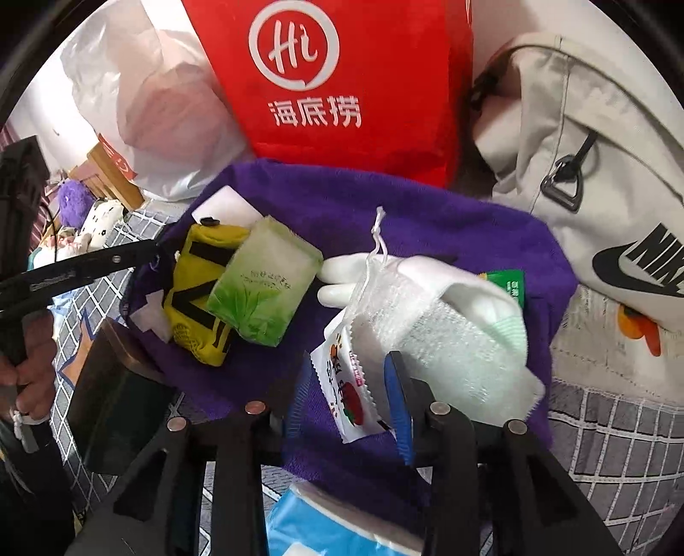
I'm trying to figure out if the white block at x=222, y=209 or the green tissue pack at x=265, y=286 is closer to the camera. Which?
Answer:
The green tissue pack is closest.
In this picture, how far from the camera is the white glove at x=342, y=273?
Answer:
It's roughly 17.3 centimetres from the lens.
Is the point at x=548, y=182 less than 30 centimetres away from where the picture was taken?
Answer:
Yes
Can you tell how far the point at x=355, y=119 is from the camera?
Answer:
Around 17.3 centimetres.
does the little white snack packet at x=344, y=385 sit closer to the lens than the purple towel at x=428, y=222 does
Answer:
Yes
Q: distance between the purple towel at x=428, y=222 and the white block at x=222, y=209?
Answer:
They're about 18.3 centimetres apart.
